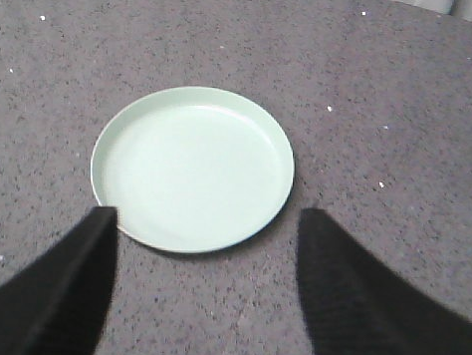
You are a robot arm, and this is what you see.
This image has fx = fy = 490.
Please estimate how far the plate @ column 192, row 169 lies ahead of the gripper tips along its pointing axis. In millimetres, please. 313 millimetres.
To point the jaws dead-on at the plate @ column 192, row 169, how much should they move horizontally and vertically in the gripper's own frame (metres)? Go 0.013 metres to the left and 0.141 metres down.
